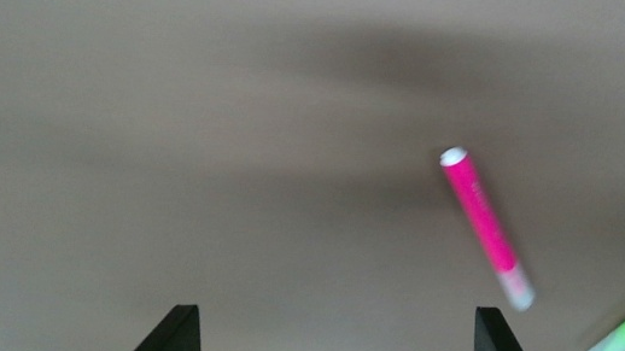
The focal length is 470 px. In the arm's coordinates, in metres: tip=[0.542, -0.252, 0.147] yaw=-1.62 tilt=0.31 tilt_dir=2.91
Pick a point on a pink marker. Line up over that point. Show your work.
Pink marker: pixel (456, 164)
Where the gripper would land: (364, 144)
Offset right in the picture ≈ 0.059 m
Offset up in the picture ≈ -0.012 m
Picture right, in the arm's axes = (cos(yaw), sin(yaw)) = (cos(-1.62), sin(-1.62)) = (-0.049, -0.999)
Picture up, in the arm's axes = (-sin(yaw), cos(yaw)) = (0.999, -0.049)
Move = offset right × picture right + offset up × picture up = 0.059 × (-0.049, -0.999) + (-0.012) × (0.999, -0.049) = (-0.015, -0.058) m
Target = tip + move = (0.542, -0.252) + (-0.015, -0.058) = (0.527, -0.310) m
Length of the move = √((-0.015)² + (-0.058)²) = 0.060 m
Lined up already (within 0.02 m)? 0.060 ≥ 0.02, so no
